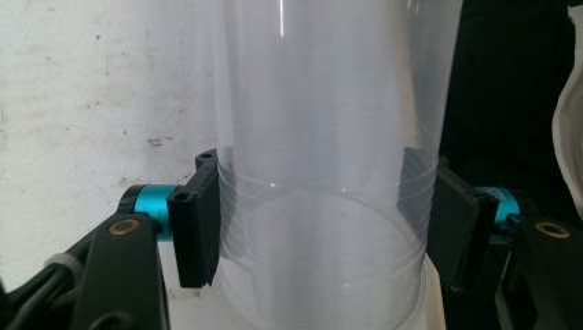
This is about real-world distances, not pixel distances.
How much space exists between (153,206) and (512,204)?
8.4 centimetres

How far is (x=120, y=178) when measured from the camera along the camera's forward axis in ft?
0.619

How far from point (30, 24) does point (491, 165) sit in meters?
0.440

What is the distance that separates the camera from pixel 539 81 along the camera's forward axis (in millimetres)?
318

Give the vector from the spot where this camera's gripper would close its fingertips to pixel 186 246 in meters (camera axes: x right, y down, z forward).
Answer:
(-0.036, 0.013, -0.041)

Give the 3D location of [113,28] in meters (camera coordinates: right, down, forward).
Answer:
(-0.122, -0.094, 0.204)

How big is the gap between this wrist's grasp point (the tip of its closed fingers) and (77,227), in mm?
164

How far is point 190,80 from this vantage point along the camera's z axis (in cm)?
19.8

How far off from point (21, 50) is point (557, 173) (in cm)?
48.8

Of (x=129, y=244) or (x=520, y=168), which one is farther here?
(x=520, y=168)

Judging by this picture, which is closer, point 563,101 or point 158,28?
point 158,28

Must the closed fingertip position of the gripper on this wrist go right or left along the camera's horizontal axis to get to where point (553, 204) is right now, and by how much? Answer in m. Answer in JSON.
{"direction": "right", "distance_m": 0.267}

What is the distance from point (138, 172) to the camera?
7.45 inches

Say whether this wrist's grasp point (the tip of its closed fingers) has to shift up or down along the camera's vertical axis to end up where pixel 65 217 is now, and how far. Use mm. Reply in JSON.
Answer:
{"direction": "down", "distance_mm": 27}

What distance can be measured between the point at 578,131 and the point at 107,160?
43.1 centimetres

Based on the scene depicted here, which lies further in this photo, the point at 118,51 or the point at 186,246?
the point at 118,51

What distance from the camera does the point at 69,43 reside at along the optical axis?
20.2cm

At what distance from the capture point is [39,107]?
195 millimetres

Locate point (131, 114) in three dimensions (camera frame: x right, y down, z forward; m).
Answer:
(-0.104, -0.033, 0.195)

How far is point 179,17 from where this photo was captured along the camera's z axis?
0.205 m

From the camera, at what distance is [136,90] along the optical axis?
0.197m

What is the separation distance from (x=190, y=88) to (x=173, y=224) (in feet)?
0.486

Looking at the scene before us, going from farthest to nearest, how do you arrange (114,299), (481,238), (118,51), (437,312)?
(118,51)
(437,312)
(481,238)
(114,299)

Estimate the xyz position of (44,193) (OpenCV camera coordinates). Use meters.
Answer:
(-0.155, 0.018, 0.187)

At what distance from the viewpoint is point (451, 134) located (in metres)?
0.343

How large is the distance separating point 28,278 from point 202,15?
0.200 m

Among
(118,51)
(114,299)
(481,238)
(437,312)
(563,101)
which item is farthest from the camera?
(563,101)
